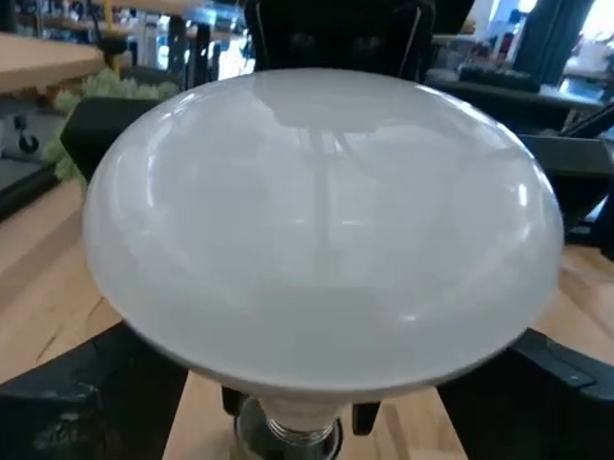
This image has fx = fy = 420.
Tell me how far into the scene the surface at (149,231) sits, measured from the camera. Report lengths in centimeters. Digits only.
6.2
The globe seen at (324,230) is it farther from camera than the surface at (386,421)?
No
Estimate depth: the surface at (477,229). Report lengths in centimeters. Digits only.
6.7
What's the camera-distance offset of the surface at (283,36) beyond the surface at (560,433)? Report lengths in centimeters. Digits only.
6.4
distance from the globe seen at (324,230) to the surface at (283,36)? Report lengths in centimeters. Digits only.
8.8
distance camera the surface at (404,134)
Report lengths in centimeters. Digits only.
8.1
